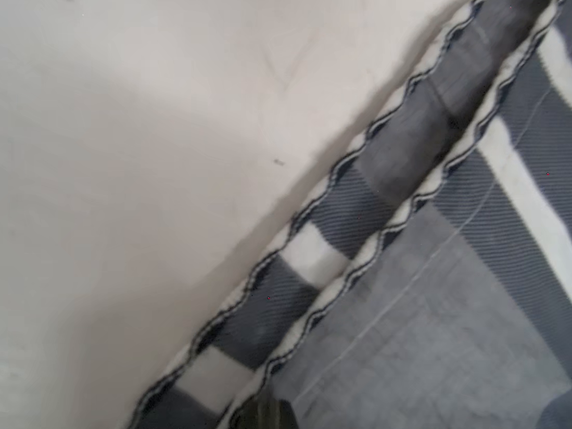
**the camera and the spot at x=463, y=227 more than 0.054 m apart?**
yes

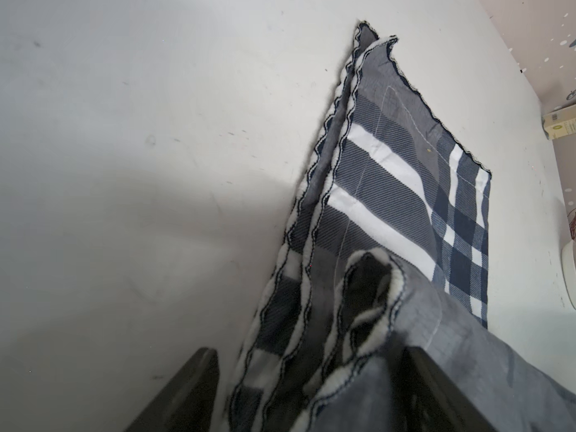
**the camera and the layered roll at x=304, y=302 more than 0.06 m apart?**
yes

